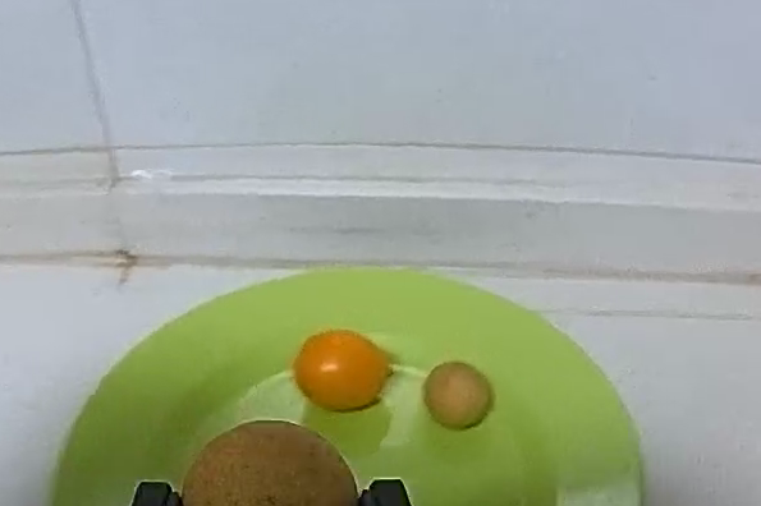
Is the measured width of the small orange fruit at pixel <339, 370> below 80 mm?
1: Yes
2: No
1: Yes
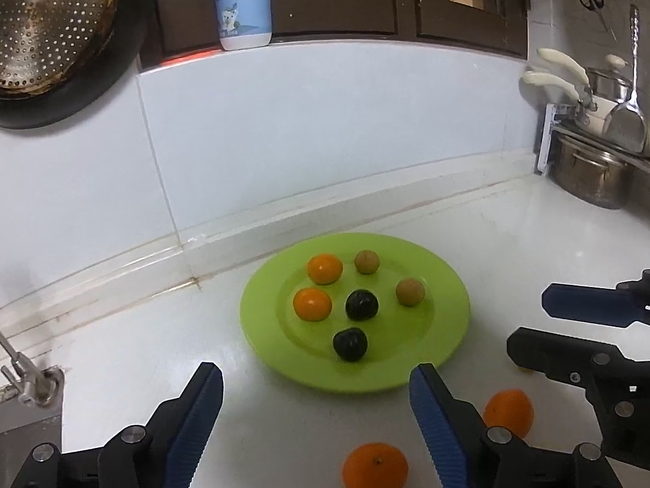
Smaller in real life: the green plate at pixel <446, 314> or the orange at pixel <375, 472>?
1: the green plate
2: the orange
2: the orange
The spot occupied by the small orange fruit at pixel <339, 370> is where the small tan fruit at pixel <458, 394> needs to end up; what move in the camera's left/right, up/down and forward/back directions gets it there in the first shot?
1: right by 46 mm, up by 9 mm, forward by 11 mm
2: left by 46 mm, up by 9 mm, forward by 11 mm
2: left by 46 mm, up by 9 mm, forward by 11 mm
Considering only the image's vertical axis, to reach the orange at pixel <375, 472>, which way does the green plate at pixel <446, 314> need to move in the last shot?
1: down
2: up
1: down
